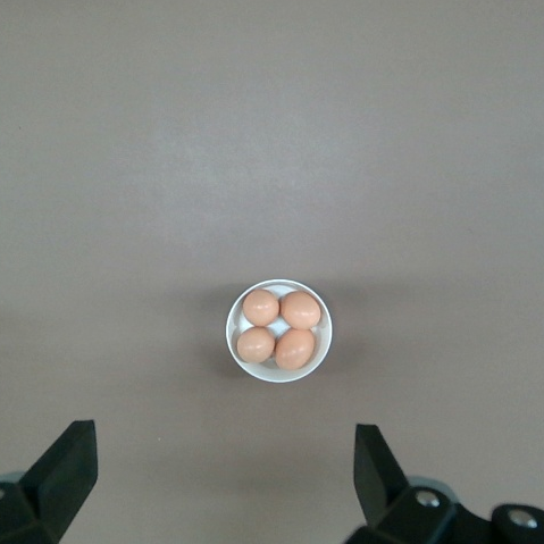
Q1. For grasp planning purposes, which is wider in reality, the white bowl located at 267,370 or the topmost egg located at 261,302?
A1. the white bowl

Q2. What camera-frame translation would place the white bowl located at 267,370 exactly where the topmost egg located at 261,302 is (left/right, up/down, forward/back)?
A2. 0.7 cm to the left, 8.2 cm up, 2.6 cm back

